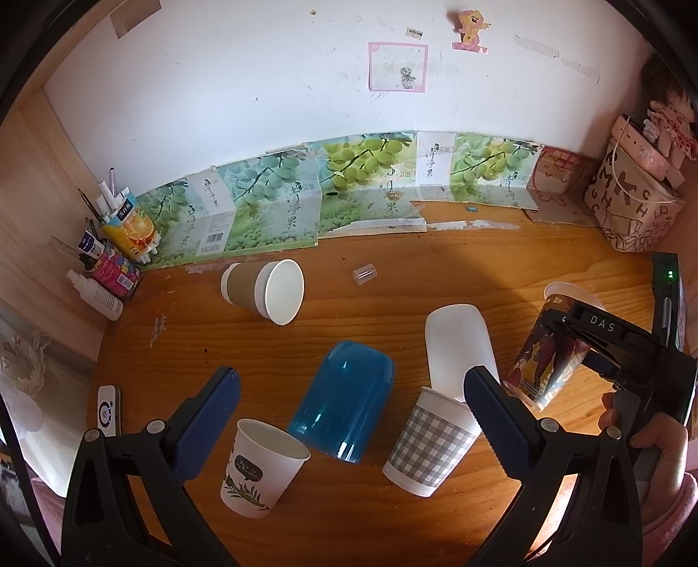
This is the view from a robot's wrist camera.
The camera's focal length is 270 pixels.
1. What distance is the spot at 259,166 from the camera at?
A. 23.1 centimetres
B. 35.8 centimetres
B.
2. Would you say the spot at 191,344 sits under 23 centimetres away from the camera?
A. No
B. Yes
A.
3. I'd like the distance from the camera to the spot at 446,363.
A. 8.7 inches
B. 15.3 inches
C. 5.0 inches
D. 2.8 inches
A.
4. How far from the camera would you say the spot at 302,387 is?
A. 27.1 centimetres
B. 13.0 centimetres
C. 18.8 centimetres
A.
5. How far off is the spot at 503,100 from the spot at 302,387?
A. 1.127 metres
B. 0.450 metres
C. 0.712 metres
B.
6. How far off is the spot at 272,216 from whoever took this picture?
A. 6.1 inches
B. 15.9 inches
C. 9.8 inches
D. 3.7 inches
B.
